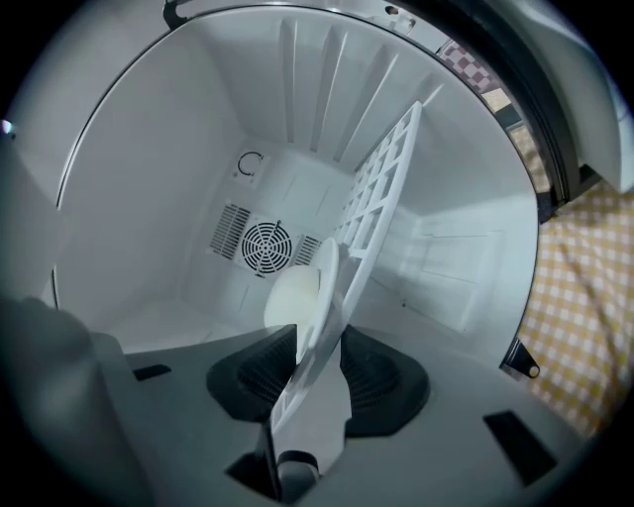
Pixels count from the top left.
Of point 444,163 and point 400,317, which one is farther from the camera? point 400,317
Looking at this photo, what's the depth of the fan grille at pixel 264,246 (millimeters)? 234
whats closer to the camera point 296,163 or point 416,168 point 416,168
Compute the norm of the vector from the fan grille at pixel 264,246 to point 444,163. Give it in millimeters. 275
